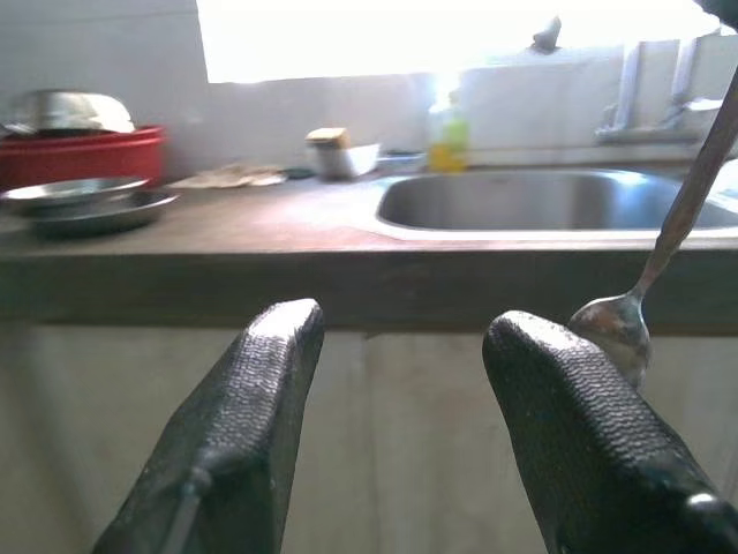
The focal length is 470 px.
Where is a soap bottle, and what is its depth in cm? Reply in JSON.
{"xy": [446, 121], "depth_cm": 86.5}
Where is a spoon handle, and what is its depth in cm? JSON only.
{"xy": [716, 147], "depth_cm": 13.4}
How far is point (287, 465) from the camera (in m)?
0.069
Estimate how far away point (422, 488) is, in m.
0.563
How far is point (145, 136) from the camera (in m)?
0.833
